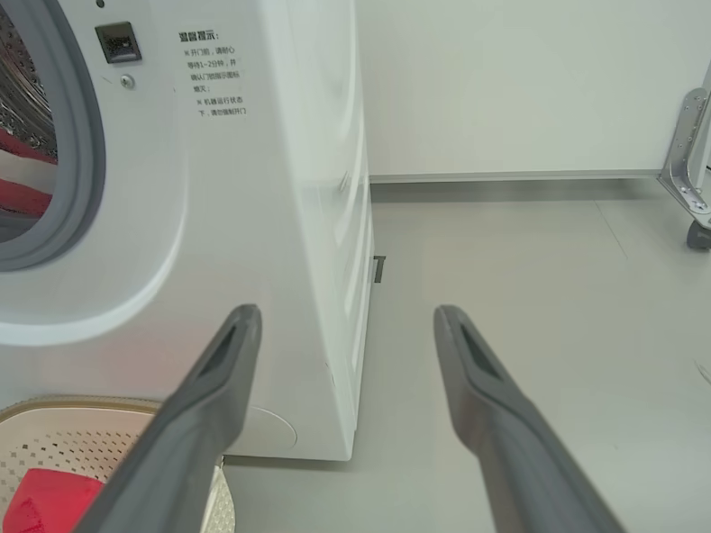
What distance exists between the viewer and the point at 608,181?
98.7 cm

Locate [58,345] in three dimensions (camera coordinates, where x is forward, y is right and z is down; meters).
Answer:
(0.374, -0.270, 0.070)

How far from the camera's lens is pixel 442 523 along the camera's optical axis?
434 millimetres

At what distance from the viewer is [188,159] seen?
27.3 centimetres

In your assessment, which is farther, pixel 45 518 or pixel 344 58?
pixel 344 58

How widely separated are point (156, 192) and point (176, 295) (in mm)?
80

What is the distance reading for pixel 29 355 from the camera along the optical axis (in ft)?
1.265

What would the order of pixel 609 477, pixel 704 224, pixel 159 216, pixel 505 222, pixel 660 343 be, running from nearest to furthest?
pixel 159 216 → pixel 609 477 → pixel 660 343 → pixel 704 224 → pixel 505 222

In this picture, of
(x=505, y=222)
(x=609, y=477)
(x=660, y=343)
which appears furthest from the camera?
(x=505, y=222)

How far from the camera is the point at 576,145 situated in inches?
33.41

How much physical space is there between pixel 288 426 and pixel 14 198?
1.039 ft

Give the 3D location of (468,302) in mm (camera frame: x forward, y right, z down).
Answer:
(714, 179, 60)

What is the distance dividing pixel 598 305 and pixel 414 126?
450 millimetres

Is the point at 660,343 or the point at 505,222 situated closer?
the point at 660,343

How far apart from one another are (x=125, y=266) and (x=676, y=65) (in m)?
0.876

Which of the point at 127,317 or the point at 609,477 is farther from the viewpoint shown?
the point at 609,477

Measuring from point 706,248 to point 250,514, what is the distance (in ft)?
2.726

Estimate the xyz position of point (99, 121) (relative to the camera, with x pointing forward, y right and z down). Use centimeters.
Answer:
(28.6, -16.7, -9.4)

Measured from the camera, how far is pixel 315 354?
367mm

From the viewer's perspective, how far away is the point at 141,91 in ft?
0.883

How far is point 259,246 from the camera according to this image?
12.00 inches

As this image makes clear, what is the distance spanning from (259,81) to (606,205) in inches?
34.10

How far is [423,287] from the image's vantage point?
760mm
